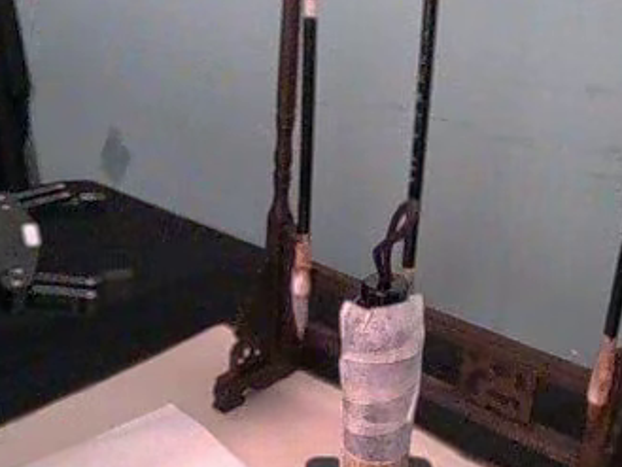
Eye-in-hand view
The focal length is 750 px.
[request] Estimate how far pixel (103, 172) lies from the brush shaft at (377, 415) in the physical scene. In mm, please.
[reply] roughly 920 millimeters
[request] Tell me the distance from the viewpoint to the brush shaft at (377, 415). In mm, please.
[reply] roughly 126 millimeters
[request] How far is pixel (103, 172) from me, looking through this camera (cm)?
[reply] roughly 99.4 centimeters
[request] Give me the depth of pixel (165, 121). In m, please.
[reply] roughly 0.868 meters
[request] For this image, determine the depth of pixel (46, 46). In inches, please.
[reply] roughly 39.4 inches
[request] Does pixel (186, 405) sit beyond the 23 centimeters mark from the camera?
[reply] yes
